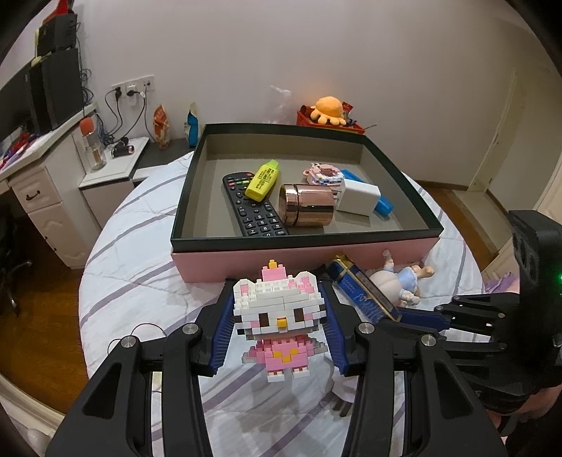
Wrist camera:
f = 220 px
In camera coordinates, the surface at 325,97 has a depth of 1.04 m.
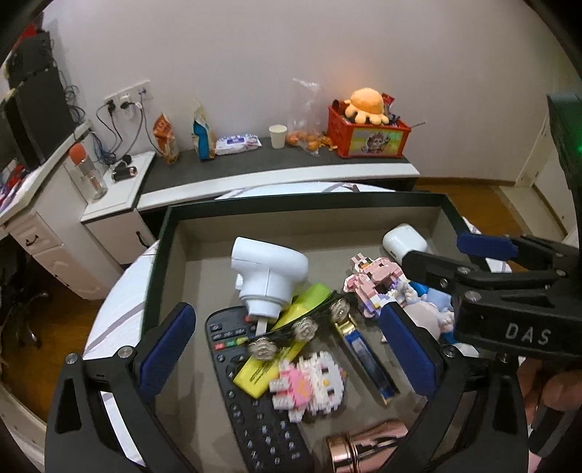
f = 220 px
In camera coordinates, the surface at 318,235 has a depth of 0.22 m.
